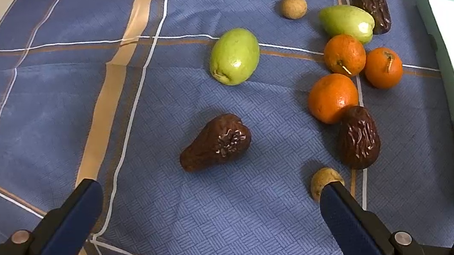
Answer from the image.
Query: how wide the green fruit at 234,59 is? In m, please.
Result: 0.038 m.
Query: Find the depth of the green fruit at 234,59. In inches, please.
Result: 7.9 in.
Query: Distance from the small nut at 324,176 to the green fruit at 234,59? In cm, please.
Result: 10.9 cm.
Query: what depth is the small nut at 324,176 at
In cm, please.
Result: 15.9 cm.
